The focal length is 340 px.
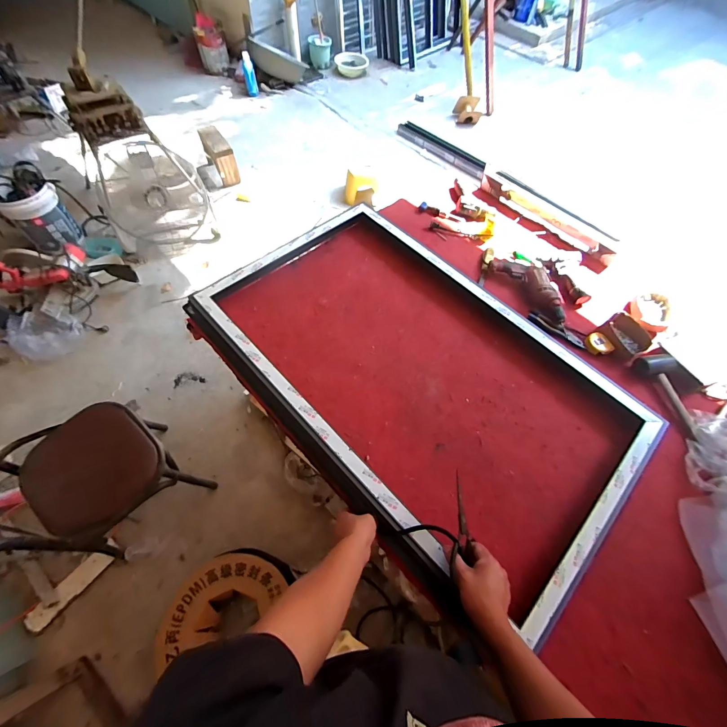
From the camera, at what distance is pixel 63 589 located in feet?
4.298

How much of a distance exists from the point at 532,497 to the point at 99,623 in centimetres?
161.1

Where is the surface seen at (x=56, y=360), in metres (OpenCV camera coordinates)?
(-1.572, -0.015, 1.748)

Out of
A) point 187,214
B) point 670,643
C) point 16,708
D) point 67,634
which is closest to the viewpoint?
point 670,643

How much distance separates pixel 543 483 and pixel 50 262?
234.8cm

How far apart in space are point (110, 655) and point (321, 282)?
1.560 meters

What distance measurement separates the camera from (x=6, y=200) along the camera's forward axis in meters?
1.850

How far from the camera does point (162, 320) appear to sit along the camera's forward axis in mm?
1923

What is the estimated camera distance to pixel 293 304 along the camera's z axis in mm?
1055

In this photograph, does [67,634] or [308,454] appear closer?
[308,454]

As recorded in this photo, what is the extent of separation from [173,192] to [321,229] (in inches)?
73.45

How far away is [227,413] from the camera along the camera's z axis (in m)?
1.713

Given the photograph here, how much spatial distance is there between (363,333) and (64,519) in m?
1.093

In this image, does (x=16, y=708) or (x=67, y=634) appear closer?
(x=16, y=708)

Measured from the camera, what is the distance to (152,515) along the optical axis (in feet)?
4.814

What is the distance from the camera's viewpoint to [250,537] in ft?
4.749

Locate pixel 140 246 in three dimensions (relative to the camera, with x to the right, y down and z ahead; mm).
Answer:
(-1359, -715, 2082)

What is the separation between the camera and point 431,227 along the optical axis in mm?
1239

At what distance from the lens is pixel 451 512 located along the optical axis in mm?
771

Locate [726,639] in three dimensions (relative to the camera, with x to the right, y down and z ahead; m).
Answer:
(0.749, 0.570, 0.704)

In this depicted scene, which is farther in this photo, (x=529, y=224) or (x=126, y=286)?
(x=126, y=286)

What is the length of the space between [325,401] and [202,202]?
205.4 cm

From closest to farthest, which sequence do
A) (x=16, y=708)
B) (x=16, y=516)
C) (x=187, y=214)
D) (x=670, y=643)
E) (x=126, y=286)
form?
(x=670, y=643)
(x=16, y=708)
(x=16, y=516)
(x=126, y=286)
(x=187, y=214)
